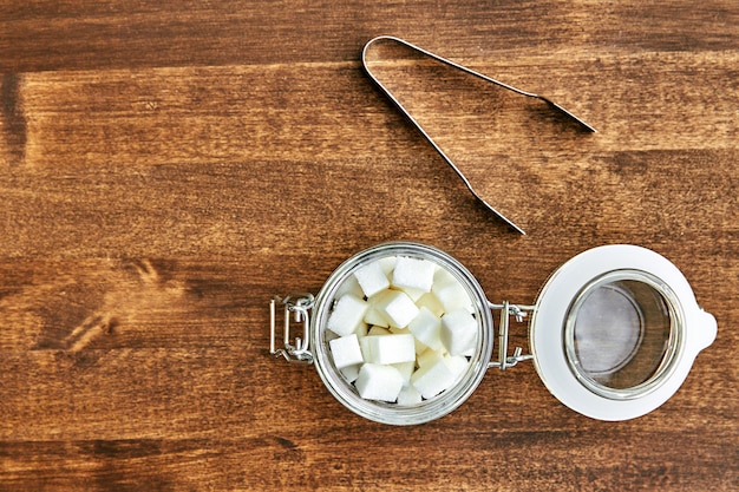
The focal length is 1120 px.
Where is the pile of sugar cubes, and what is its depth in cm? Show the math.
Location: (401, 329)
Opposite edges: (331, 349), (472, 310)
Span in the image = √((472 - 331)² + (349 - 310)²) = 146 px
Real span ≈ 6.7 cm
Distance from the camera = focal length · real span / span in the image = 1120 · 6.7 / 146 = 51.4 cm
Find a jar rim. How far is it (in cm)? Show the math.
Location: (396, 410)
Opposite edges: (315, 299), (483, 376)
Span in the image = √((483 - 315)² + (376 - 299)²) = 185 px
Real span ≈ 8.5 cm
Distance from the camera = focal length · real span / span in the image = 1120 · 8.5 / 185 = 51.5 cm
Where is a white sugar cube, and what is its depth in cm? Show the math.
Location: (388, 348)
Opposite edges: (363, 348), (414, 349)
Span in the image = √((414 - 363)² + (349 - 348)²) = 51 px
Real span ≈ 2.3 cm
Distance from the camera = focal length · real span / span in the image = 1120 · 2.3 / 51 = 50.5 cm
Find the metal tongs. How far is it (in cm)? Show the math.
Location: (472, 73)
Opposite edges: (366, 45), (593, 132)
Span in the image = √((593 - 366)² + (132 - 45)²) = 243 px
Real span ≈ 11.8 cm
Distance from the camera = focal length · real span / span in the image = 1120 · 11.8 / 243 = 54.4 cm
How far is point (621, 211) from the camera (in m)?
0.55
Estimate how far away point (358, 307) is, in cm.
51.1
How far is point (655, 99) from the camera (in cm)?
54.7
